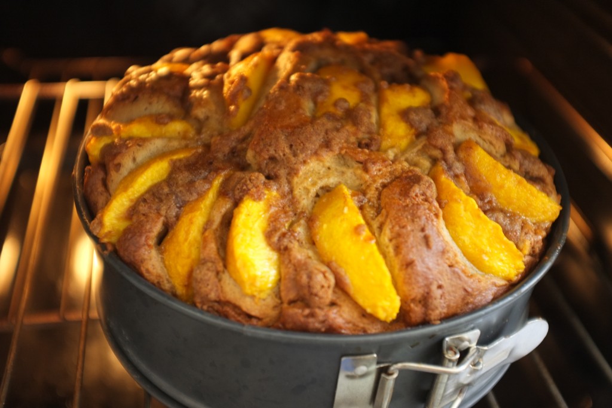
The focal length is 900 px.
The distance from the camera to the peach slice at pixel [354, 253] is 39.1cm.
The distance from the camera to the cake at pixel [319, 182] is 42.4cm.
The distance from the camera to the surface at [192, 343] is 40.7cm.
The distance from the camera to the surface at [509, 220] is 42.8cm.
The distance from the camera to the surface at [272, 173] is 42.3cm.
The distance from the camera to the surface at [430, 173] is 43.2cm.
